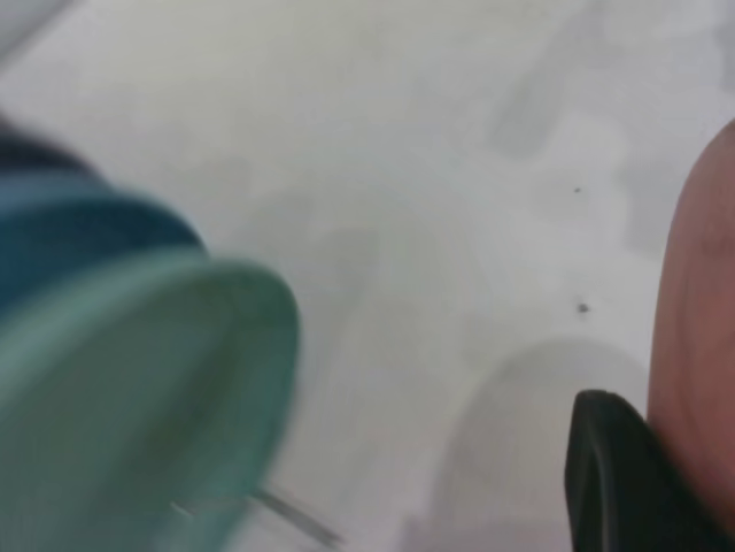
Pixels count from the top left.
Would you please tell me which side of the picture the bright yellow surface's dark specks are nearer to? The surface is actually whitish-grey rather than bright yellow, and its dark specks are nearer to the right side.
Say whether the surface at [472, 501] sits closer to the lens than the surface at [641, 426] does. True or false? false
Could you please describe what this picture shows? It is a blurry close-up of a pale surface with a few dark specks, with rounded green and blue objects at the left and a reddish-pink shape beside a dark one at the right edge.
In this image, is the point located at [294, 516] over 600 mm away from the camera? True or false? false
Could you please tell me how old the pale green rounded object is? I'm afraid its age can't be told from the photo.
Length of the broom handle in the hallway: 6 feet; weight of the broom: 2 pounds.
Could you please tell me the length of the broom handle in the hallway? It is 6 feet.
